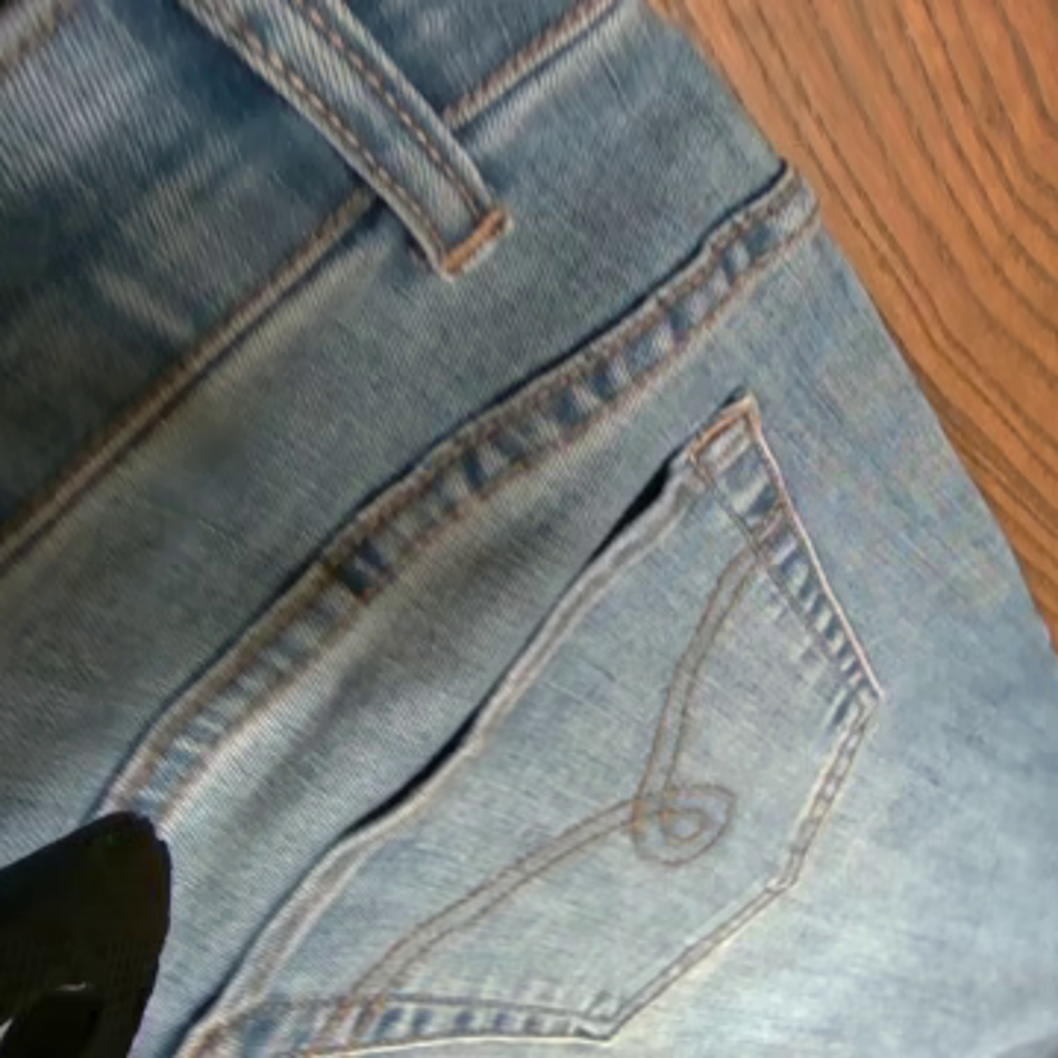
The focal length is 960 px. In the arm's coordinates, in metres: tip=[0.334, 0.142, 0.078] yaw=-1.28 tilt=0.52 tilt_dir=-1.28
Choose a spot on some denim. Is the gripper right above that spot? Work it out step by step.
Denim: pixel (330, 495)
Where the gripper would land: (372, 542)
Offset right in the picture ≈ -0.005 m
Offset up in the picture ≈ 0.010 m
Picture right, in the arm's axes = (cos(yaw), sin(yaw)) = (cos(-1.28), sin(-1.28)) = (0.287, -0.958)
Picture up, in the arm's axes = (-sin(yaw), cos(yaw)) = (0.958, 0.287)
Move = offset right × picture right + offset up × picture up = -0.005 × (0.287, -0.958) + 0.010 × (0.958, 0.287) = (0.008, 0.008) m
New position = tip + move = (0.334, 0.142) + (0.008, 0.008) = (0.342, 0.150) m
Length of the move = √(0.008² + 0.008²) = 0.011 m
Lined up (within 0.02 m)? 0.011 < 0.02, so yes
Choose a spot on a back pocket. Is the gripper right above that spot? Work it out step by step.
Back pocket: pixel (598, 841)
Where the gripper would land: (372, 542)
Offset right in the picture ≈ 0.041 m
Offset up in the picture ≈ -0.082 m
Picture right, in the arm's axes = (cos(yaw), sin(yaw)) = (cos(-1.28), sin(-1.28)) = (0.287, -0.958)
Picture up, in the arm's axes = (-sin(yaw), cos(yaw)) = (0.958, 0.287)
Move = offset right × picture right + offset up × picture up = 0.041 × (0.287, -0.958) + (-0.082) × (0.958, 0.287) = (-0.067, -0.063) m
New position = tip + move = (0.334, 0.142) + (-0.067, -0.063) = (0.267, 0.079) m
Length of the move = √((-0.067)² + (-0.063)²) = 0.092 m
Lined up (within 0.02 m)? 0.092 ≥ 0.02, so no
